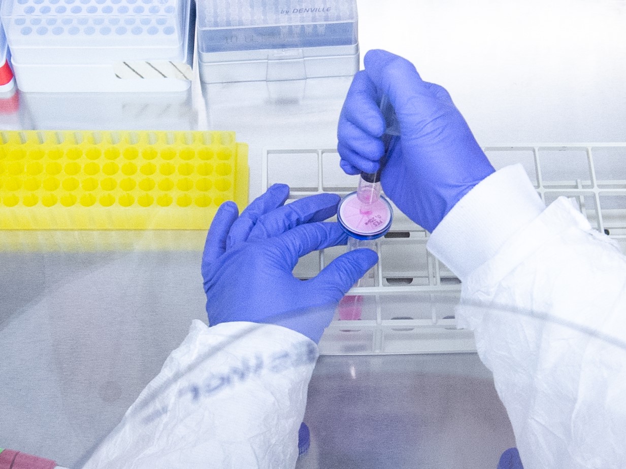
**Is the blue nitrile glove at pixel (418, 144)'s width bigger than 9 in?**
No

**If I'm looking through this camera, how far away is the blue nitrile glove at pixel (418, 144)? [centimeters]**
Approximately 61 cm.

